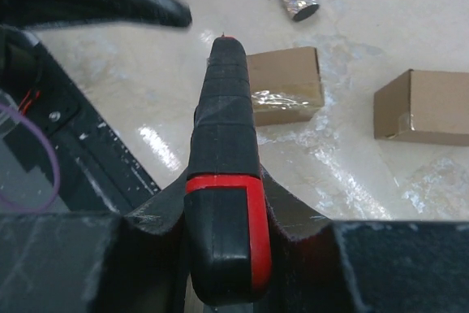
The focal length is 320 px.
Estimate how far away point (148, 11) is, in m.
0.115
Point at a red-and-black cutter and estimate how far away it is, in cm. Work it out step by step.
Pixel: (225, 199)
Edge pixels: (188, 174), (259, 167)
Size in the image = √((259 - 188)² + (174 - 167)²) = 71 px
Physical size ≈ 1.8 cm
Distance from the camera = focal length · physical size / size in the image = 320 · 1.8 / 71 = 8.1 cm
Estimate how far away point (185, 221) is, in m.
0.075
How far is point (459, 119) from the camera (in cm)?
29.5
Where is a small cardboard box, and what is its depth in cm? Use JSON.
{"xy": [428, 107], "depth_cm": 30.0}
